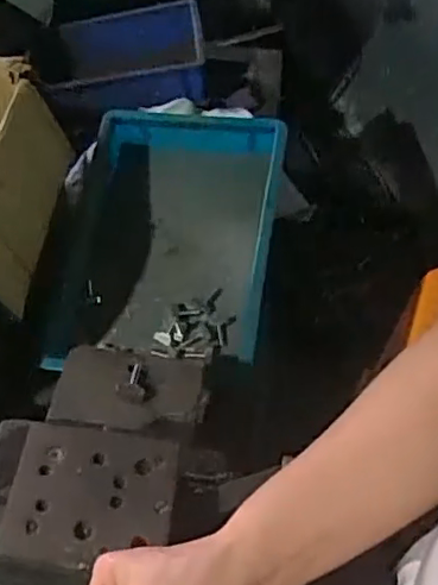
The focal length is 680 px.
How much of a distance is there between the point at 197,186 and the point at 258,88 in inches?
15.48

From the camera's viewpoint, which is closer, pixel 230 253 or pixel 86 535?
pixel 86 535

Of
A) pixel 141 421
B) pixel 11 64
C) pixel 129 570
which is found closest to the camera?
pixel 129 570

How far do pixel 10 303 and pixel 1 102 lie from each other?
290 mm

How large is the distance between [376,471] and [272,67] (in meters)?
1.006

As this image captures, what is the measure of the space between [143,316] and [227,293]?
0.110 meters

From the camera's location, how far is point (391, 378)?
15.85 inches

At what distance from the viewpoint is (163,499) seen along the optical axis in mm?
464

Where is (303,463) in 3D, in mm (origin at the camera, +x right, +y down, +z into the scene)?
(45, 91, 380)

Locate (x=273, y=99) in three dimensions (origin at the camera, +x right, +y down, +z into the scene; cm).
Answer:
(10.0, -35.7, 124.3)

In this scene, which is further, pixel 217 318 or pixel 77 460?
pixel 217 318

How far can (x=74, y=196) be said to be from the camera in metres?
0.942

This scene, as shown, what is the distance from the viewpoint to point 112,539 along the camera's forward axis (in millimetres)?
449

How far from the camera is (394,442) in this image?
383 millimetres

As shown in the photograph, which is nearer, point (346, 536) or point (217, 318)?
point (346, 536)

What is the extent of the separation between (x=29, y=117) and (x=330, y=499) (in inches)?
25.77

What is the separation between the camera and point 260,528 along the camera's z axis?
1.200ft

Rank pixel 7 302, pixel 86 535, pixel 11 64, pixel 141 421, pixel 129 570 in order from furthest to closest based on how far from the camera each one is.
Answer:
pixel 11 64 > pixel 7 302 > pixel 141 421 > pixel 86 535 > pixel 129 570

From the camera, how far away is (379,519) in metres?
0.380

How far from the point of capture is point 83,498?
1.518 ft

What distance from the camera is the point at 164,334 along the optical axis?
0.827 meters

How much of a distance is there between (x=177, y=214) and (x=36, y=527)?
1.745 ft

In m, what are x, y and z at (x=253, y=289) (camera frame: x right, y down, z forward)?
(0.041, -0.005, 0.845)
